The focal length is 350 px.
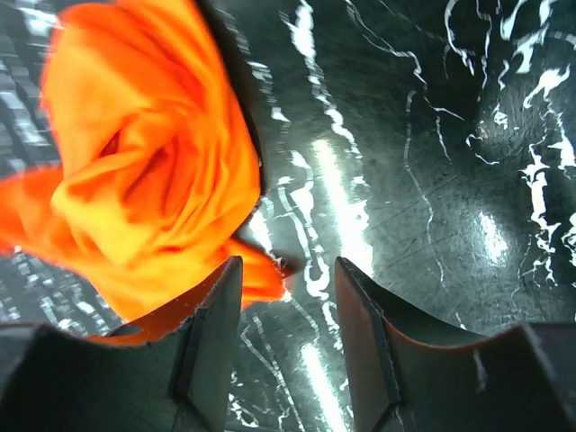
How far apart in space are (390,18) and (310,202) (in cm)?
12.7

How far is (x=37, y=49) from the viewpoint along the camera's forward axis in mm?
316

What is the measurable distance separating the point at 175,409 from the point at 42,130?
39.3 centimetres

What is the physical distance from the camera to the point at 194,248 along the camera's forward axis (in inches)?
10.73

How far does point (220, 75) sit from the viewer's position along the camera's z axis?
0.235 meters

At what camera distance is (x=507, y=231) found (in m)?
0.213

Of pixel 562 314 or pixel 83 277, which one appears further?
pixel 83 277

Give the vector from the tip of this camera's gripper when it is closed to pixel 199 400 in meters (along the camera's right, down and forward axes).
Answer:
(-0.020, 0.023, -0.067)

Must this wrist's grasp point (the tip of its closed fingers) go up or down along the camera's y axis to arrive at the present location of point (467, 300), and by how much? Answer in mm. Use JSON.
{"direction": "down", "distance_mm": 36}

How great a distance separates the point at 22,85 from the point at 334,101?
1.055ft

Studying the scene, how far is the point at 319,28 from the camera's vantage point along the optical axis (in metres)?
0.212

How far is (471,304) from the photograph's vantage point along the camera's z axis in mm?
241

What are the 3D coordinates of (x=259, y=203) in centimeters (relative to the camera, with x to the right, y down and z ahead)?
(-2.5, -1.3, 28.1)

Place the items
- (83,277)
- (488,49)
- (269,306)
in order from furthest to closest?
(83,277) > (269,306) > (488,49)

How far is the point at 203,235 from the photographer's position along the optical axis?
0.270 meters

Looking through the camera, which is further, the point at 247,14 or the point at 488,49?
the point at 247,14

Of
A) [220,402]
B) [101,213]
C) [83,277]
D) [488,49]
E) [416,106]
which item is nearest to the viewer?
[220,402]

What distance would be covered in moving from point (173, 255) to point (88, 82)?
5.14 inches

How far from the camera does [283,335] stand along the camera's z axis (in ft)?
1.076

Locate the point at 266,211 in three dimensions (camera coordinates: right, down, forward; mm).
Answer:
(-20, -6, 281)

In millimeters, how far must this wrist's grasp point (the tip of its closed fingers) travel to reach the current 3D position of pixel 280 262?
147

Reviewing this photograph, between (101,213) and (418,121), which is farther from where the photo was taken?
(101,213)

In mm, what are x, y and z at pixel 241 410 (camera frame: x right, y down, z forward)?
(-58, 222, 406)

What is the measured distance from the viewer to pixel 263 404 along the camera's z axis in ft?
1.262

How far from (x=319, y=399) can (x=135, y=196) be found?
256 millimetres

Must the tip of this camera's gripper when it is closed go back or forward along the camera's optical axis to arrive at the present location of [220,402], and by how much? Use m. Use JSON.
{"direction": "back", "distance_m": 0.043}

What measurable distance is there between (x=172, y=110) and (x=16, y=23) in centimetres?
21.4
